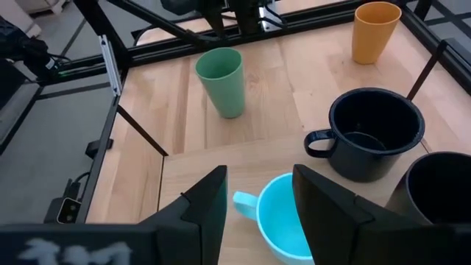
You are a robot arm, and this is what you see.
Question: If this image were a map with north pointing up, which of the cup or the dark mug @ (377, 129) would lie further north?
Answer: The cup

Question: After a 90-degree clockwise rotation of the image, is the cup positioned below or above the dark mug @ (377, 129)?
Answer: Above

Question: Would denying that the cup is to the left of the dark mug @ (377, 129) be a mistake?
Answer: Yes

